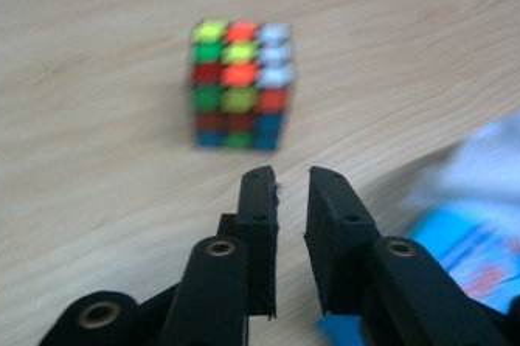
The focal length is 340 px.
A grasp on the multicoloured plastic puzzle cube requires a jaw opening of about 5.1 centimeters.
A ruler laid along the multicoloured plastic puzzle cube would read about 7.7 centimeters.
